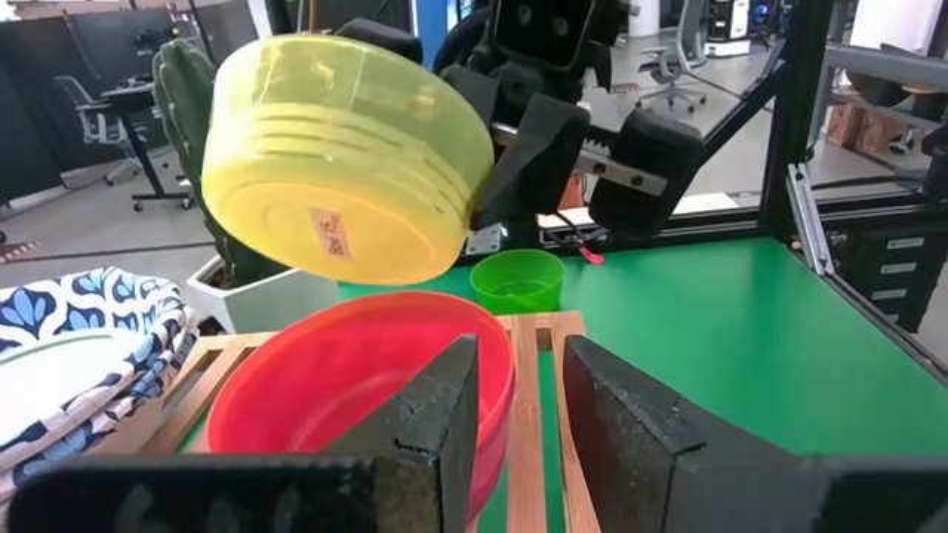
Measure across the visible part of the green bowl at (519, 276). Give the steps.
Physical span ≈ 12.1 cm
Opposite edges: (471, 283), (561, 279)
Span in the image = √((561 − 471)² + (283 − 279)²) = 90 px
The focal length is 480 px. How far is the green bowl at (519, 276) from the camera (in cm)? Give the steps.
Depth = focal length × physical span / span in the image = 480 × 12.1 / 90 = 64.5 cm
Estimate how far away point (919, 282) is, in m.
0.767
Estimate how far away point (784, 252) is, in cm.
69.3
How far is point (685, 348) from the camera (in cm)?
53.6
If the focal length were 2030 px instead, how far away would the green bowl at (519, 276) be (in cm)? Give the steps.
Depth = focal length × physical span / span in the image = 2030 × 12.1 / 90 = 272.9 cm
